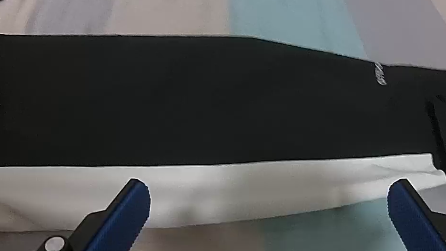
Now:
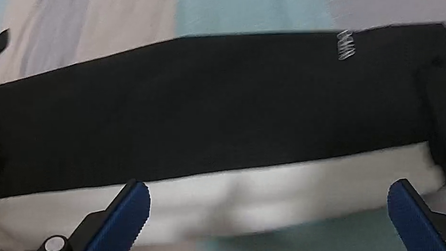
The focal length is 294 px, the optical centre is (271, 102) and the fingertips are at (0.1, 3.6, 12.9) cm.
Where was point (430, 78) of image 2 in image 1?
[437, 108]
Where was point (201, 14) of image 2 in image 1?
[253, 19]
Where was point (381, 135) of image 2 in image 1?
[397, 144]
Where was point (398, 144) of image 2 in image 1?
[408, 152]
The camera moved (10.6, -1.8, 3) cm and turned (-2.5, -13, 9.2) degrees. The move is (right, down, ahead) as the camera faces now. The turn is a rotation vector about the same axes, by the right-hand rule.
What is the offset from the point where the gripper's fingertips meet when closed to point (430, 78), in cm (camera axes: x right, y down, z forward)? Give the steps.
Same point in image 1: (437, 108)
Lens distortion: too large to triangulate
Depth ≈ 19.3 cm
Right of the camera ≈ 11.6 cm
Down from the camera ≈ -1.8 cm
Offset = (right, down, depth) − fingertips = (11.6, -1.8, 19.3) − (0.1, 3.6, 12.9) = (11.5, -5.4, 6.4) cm
Is that point where the fingertips would close? no
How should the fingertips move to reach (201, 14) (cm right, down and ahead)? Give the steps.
Same point in image 1: (253, 19)
Lens distortion: small
Corrected for the turn = (253, 19) rotated by (2.5, 13, -9.2) degrees = (306, 3)
Parallax in x = 306 − 201 = 105 px
Pixels from centre = 306 − 271 = 35 px
Depth = (focal length × move right − pixels from centre × move ahead) ÷ parallax = (294 × 10.6 − 35 × 3) ÷ 105 = (3116.4 − 105) ÷ 105 = 3011.4 ÷ 105 = 28.7 cm
Right of the camera ≈ -7.3 cm
Down from the camera ≈ -9.1 cm
Offset = (right, down, depth) − fingertips = (-7.3, -9.1, 28.7) − (0.1, 3.6, 12.9) = (-7.4, -12.7, 15.8) cm
Is that point where the fingertips would close? no
